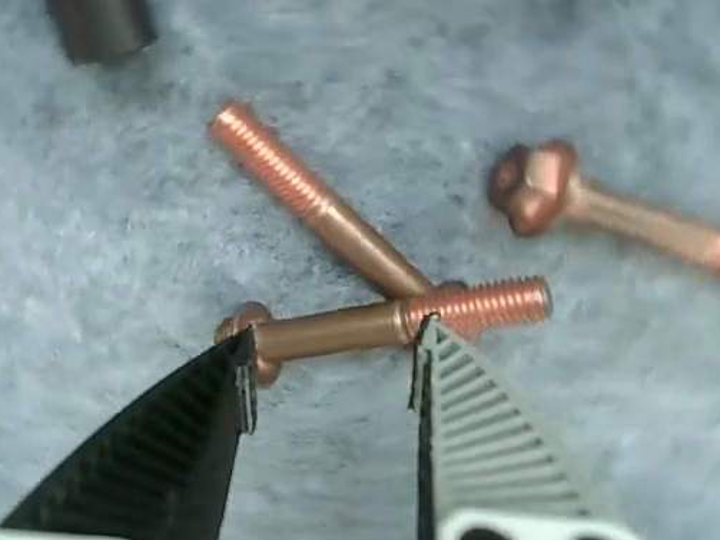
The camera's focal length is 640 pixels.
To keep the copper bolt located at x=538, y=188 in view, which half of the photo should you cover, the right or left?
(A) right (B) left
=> B
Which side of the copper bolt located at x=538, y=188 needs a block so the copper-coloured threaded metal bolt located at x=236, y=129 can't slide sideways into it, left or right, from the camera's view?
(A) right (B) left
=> B
